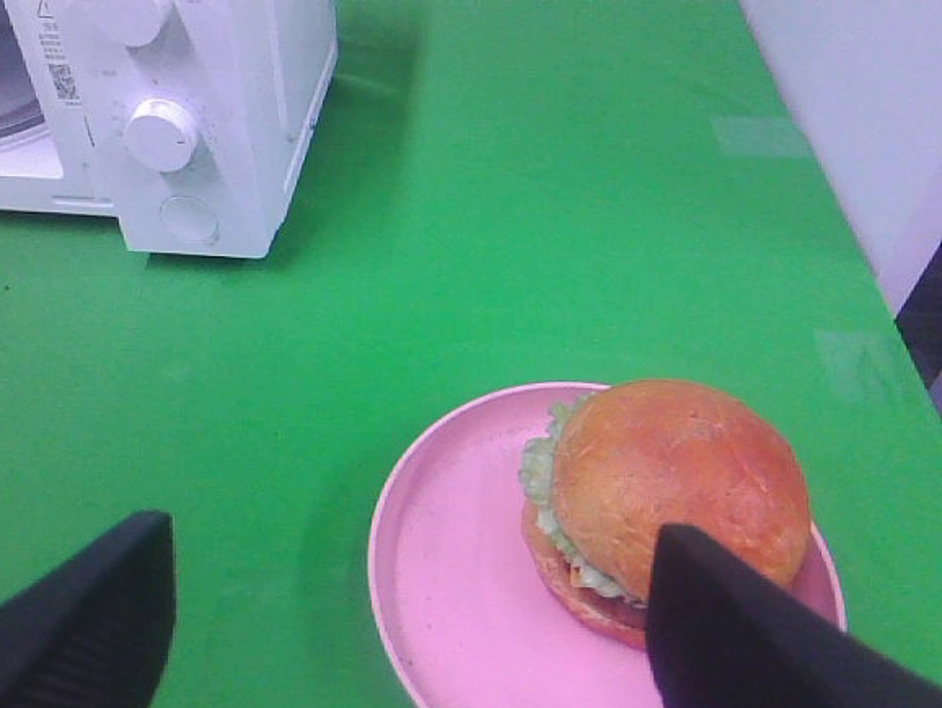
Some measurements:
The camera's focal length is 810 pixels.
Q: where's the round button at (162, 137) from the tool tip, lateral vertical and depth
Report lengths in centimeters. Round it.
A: 13 cm to the left; 3 cm up; 36 cm forward
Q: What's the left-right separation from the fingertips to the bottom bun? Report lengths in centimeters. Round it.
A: 6 cm to the right
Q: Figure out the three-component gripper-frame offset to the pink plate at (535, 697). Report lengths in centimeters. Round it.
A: 5 cm to the right; 18 cm down; 16 cm forward
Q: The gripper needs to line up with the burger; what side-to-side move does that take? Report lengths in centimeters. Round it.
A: 9 cm to the right
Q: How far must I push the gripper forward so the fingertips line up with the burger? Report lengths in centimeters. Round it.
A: about 17 cm
